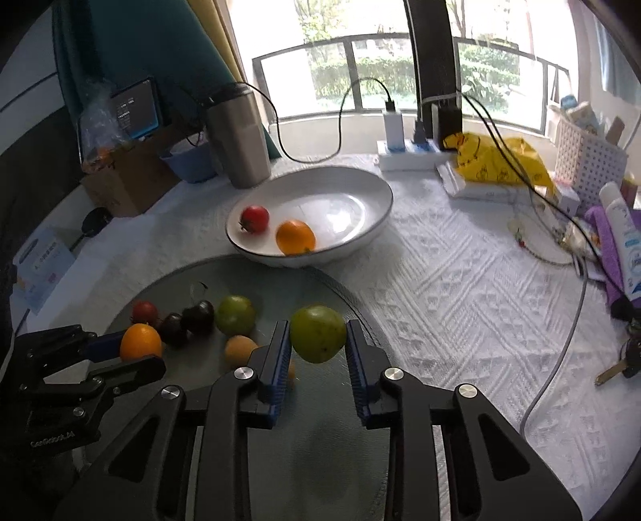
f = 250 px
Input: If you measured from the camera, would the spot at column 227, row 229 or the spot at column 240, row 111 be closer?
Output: the spot at column 227, row 229
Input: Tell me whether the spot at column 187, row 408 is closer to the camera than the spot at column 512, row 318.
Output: yes
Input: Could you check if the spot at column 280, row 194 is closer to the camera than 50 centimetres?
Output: yes
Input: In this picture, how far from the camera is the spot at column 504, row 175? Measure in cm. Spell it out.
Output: twenty-one centimetres
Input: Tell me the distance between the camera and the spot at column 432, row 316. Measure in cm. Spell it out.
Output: sixteen centimetres
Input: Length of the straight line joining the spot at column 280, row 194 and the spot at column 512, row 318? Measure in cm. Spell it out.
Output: twenty-nine centimetres
